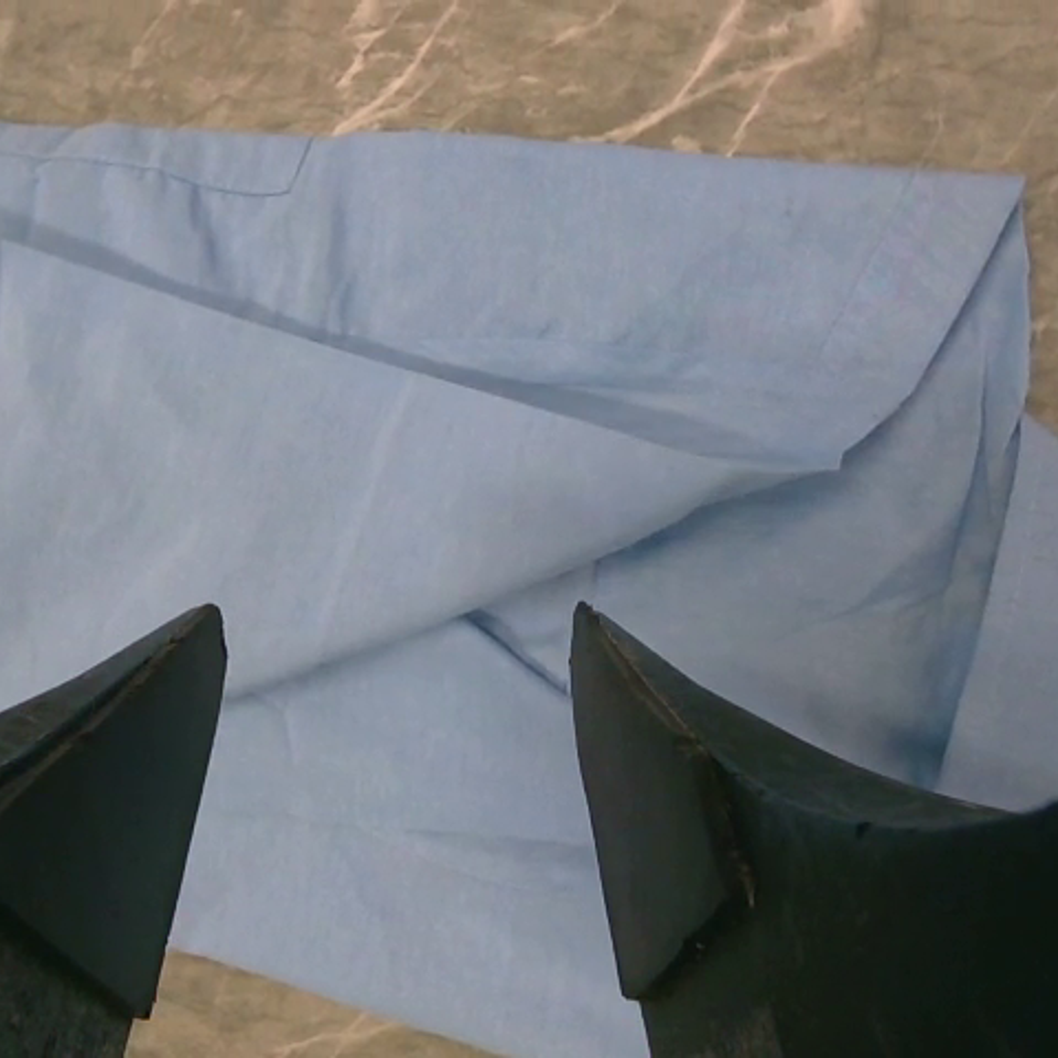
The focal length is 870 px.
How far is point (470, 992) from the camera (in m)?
0.27
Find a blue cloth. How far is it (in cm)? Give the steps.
Location: (393, 397)
Edges: (375, 1007), (420, 135)
Size in pixels = sqrt((420 - 375)^2 + (1007 - 135)^2) = 873 px
True size: about 27.2 cm
Depth = focal length * true size / size in pixels = 870 * 27.2 / 873 = 27.1 cm
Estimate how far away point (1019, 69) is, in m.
0.23
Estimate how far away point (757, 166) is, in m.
0.24
